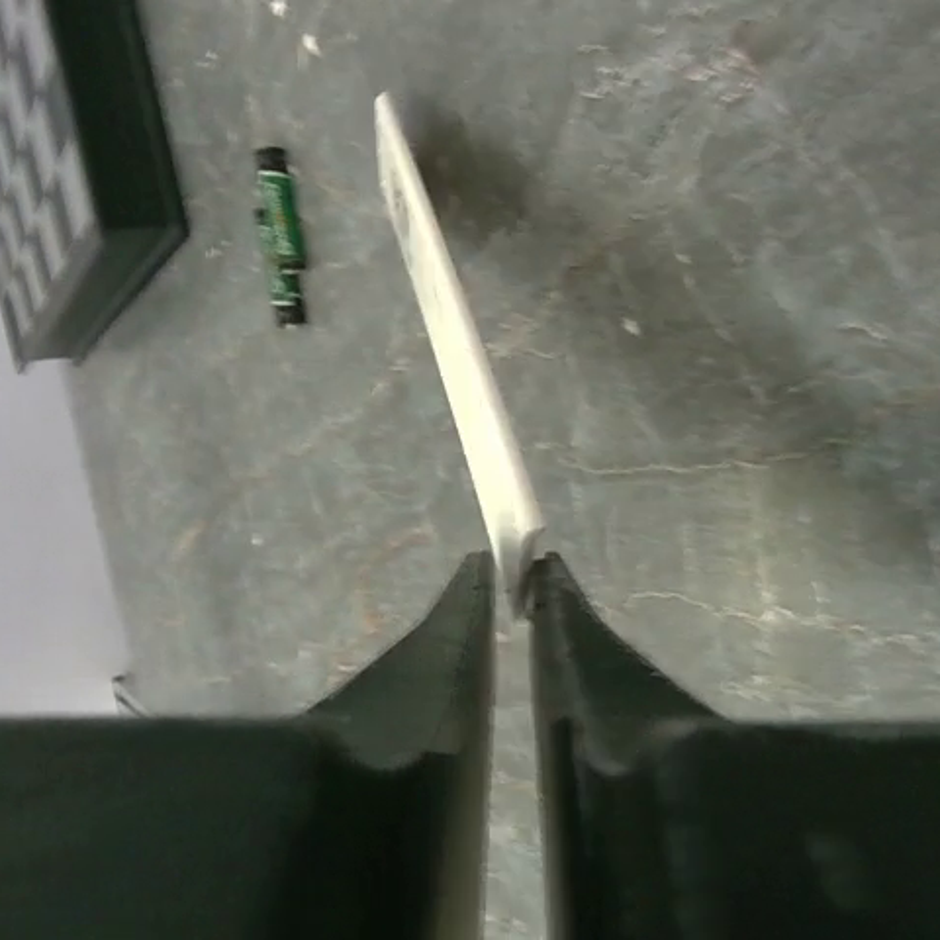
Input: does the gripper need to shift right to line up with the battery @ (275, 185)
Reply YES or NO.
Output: NO
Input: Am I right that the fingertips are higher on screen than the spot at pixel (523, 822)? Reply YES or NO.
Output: YES
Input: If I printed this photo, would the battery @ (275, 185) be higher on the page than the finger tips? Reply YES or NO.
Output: YES
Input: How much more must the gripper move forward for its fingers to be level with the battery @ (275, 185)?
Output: 18.3 cm
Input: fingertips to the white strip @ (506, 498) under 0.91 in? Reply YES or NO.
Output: YES
